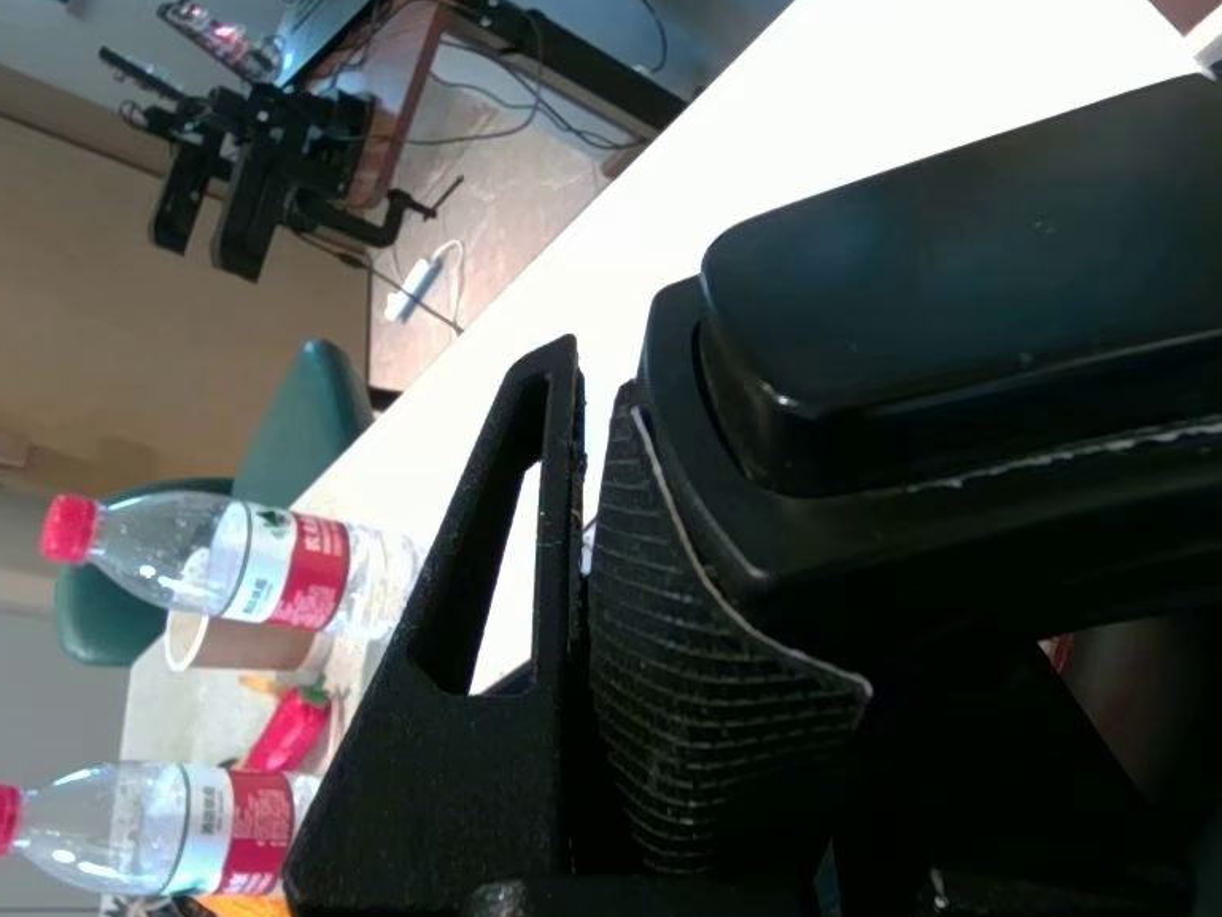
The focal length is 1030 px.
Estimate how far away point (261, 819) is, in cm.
54.0
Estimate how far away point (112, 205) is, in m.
2.67
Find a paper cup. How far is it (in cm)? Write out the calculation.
Position in the image: (277, 652)
Endpoints: (166, 641), (315, 641)
Span in the image = 315 - 166 = 149 px
Real span ≈ 10.2 cm
Depth = focal length * real span / span in the image = 1030 * 10.2 / 149 = 70.5 cm
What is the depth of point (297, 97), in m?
1.05
